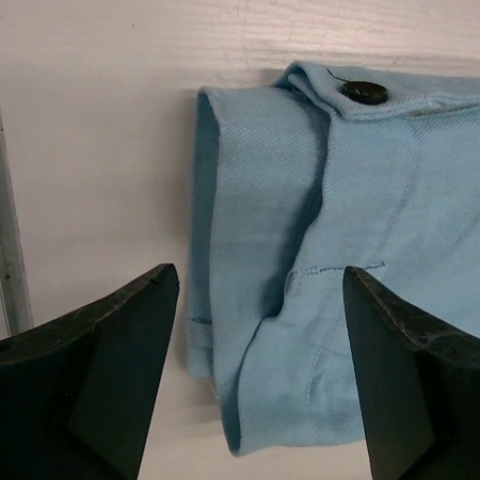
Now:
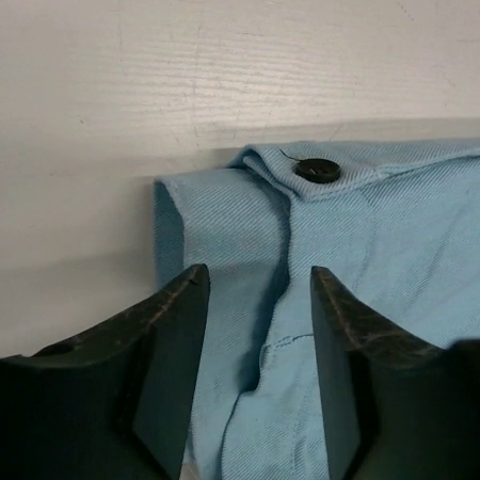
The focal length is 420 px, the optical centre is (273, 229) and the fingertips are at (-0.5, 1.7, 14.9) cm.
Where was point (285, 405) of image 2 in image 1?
[306, 338]
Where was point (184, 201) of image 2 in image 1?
[222, 108]
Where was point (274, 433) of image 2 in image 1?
[293, 363]
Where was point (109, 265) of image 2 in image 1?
[148, 179]
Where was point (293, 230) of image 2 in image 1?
[330, 150]
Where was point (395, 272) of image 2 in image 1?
[435, 216]
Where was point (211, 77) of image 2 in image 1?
out of view
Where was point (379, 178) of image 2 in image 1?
[428, 106]
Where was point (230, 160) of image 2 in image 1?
[276, 79]
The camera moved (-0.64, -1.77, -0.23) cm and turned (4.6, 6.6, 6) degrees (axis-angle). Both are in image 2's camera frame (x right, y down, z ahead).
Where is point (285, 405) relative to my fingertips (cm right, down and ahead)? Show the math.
Match in image 1: (306, 338)
Lens distortion: small
With the camera's turn undone = (306, 338) rotated by (-4.6, -6.6, -6) degrees = (271, 373)
Disparity in y = 373 − 405 = -32 px
Pixels from centre = 373 − 229 = 144 px
Depth = (focal length × move down − pixels from centre × move ahead) / disparity = (420 × (-1.77) − 144 × (-0.23)) / (-32) = (-743.4 − (-33.12)) / (-32) = -710.28 / (-32) = 22.2 cm
Right of the camera = (x − centre x) × depth / focal length = (285 − 273) × 22.2 / 420 = 0.6 cm
Down from the camera = (y − centre y) × depth / focal length = (405 − 229) × 22.2 / 420 = 9.3 cm
From the fingertips = (right, down, depth) − fingertips = (0.6, 9.3, 22.2) − (-0.5, 1.7, 14.9) = (1.1, 7.6, 7.3) cm
Between the fingers? no
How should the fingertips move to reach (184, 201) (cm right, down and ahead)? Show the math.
Match in image 1: (222, 108)
Lens distortion: small
With the camera's turn undone = (222, 108) rotated by (-4.6, -6.6, -6) degrees = (163, 150)
Disparity in y = 150 − 201 = -51 px
Pixels from centre = 150 − 229 = -79 px
Depth = (focal length × move down − pixels from centre × move ahead) / disparity = (420 × (-1.77) − (-79) × (-0.23)) / (-51) = (-743.4 − 18.17) / (-51) = -761.57 / (-51) = 14.9 cm
Right of the camera = (x − centre x) × depth / focal length = (184 − 273) × 14.9 / 420 = -3.2 cm
Down from the camera = (y − centre y) × depth / focal length = (201 − 229) × 14.9 / 420 = -1.0 cm
From the fingertips = (right, down, depth) − fingertips = (-3.2, -1.0, 14.9) − (-0.5, 1.7, 14.9) = (-2.7, -2.7, 0.0) cm
Between the fingers? no
